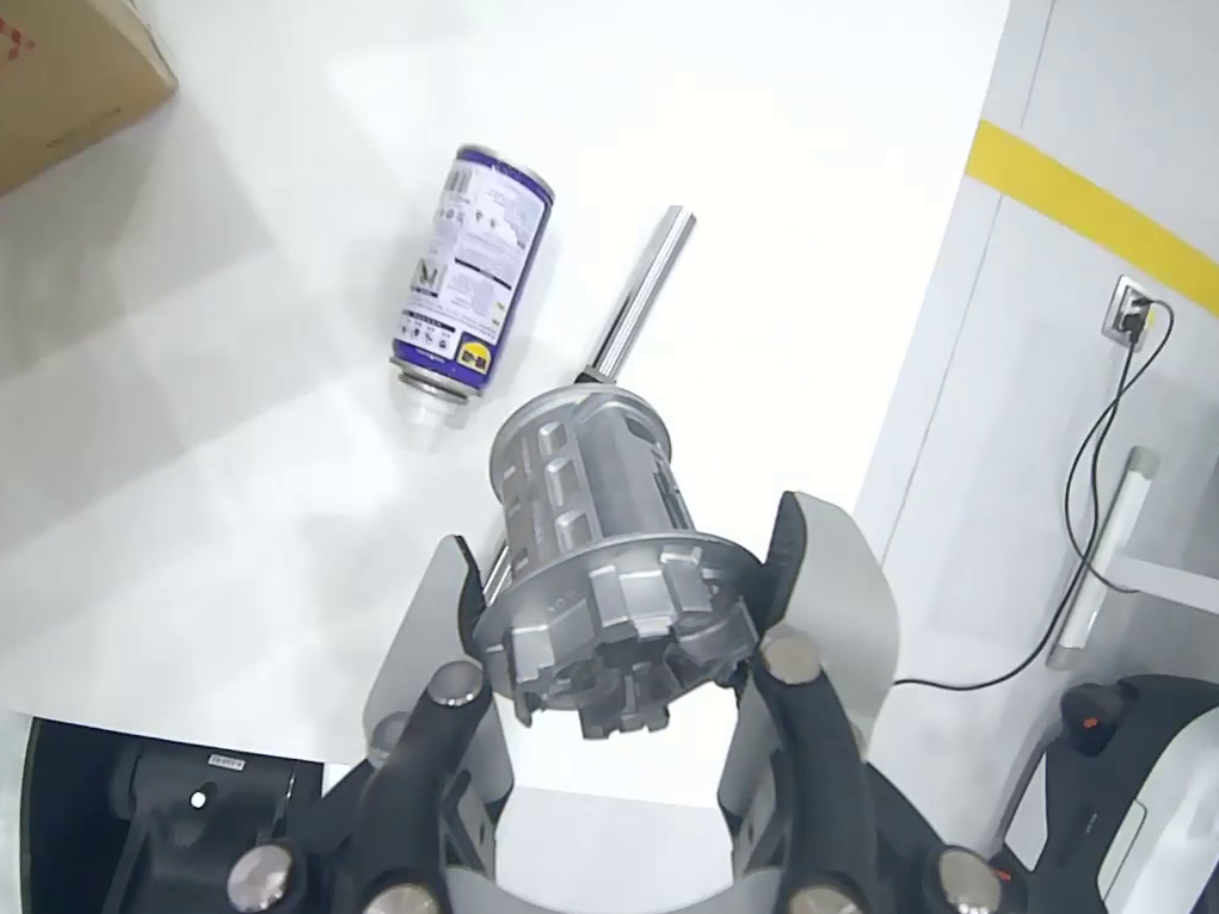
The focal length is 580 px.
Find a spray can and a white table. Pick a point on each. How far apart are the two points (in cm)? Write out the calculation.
Spray can: pixel (474, 264), depth ~ 24.1 cm
White table: pixel (609, 37), depth ~ 27.2 cm
Offset across the image ~ 14.1 cm
Depth offset = 27.2 - 24.1 = 3.1 cm
Total distance = sqrt(offset across the image**2 + depth offset**2) = sqrt(14.1**2 + 3.1**2) = 14.4 cm
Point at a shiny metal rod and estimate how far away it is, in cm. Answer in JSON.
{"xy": [644, 291], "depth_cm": 29.2}
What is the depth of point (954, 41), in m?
0.308
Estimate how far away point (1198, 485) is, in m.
1.258
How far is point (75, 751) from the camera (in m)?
0.530
